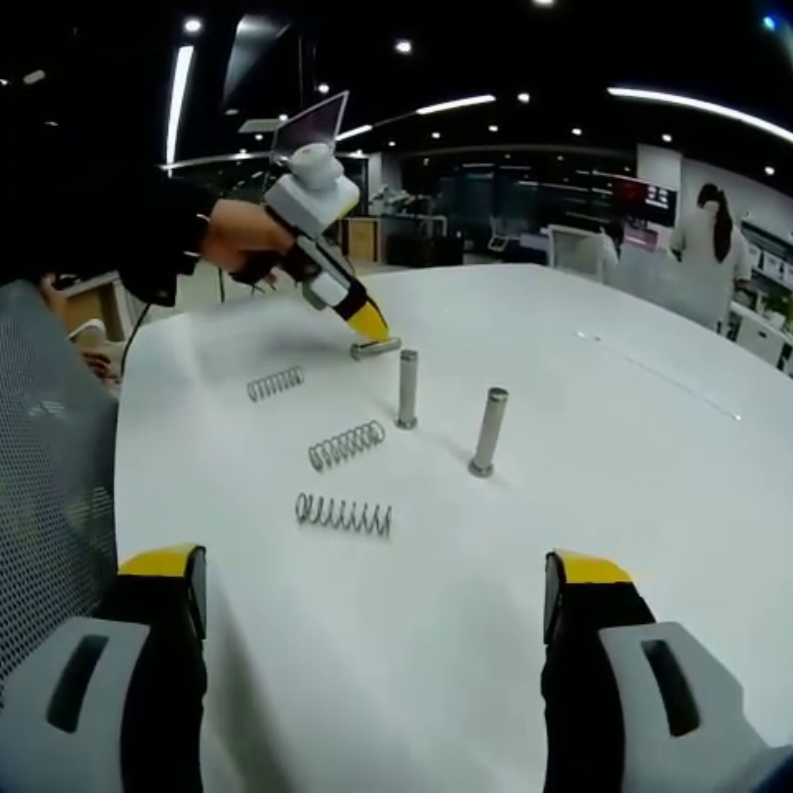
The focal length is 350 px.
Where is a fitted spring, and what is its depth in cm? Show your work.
Location: (291, 379)
Opposite edges: (247, 393), (302, 374)
Size in the image = √((302 - 247)² + (393 - 374)²) = 58 px
Actual size ≈ 5.6 cm
Distance = focal length · actual size / size in the image = 350 · 5.6 / 58 = 33.8 cm
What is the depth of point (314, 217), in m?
0.268
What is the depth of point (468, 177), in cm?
442.5
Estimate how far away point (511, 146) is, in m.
3.849
